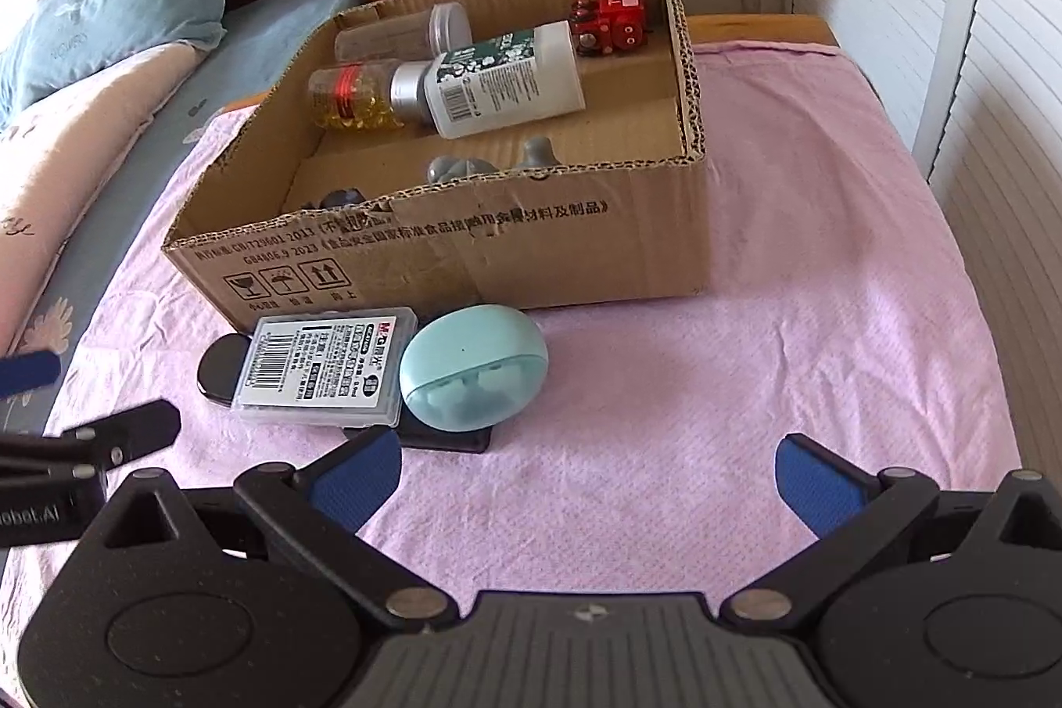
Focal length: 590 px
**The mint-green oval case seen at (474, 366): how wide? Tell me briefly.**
Something like 6.0 centimeters.

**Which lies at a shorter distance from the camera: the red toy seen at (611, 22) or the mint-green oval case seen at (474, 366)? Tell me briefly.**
Closer: the mint-green oval case

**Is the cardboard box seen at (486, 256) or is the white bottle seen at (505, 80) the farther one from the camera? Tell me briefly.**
The white bottle is further.

